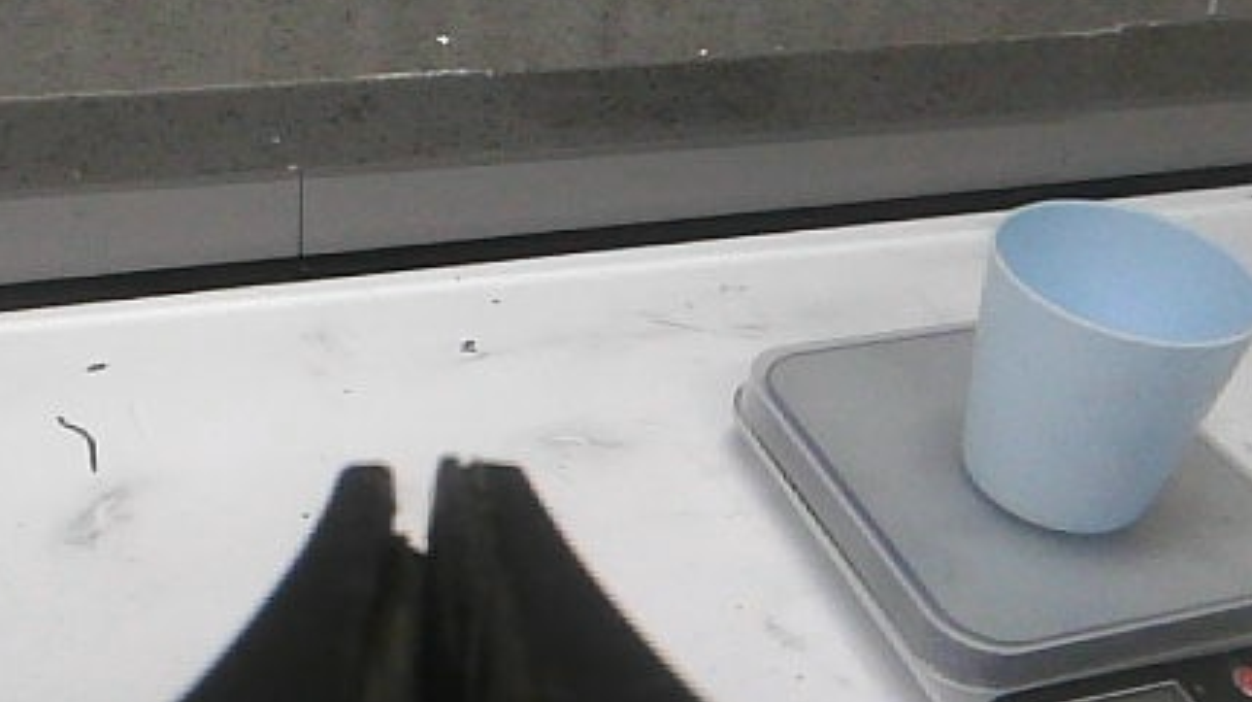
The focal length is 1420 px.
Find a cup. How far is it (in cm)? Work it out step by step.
Position in the image: (1081, 406)
Edges: (1076, 531), (1140, 211)
Span in pixels = sqrt((1140 - 1076)^2 + (531 - 211)^2) = 326 px
Real span: about 10.0 cm
Distance = focal length * real span / span in pixels = 1420 * 10.0 / 326 = 43.6 cm
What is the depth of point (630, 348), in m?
0.580
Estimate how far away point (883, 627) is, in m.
0.436
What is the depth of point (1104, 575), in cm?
43.0
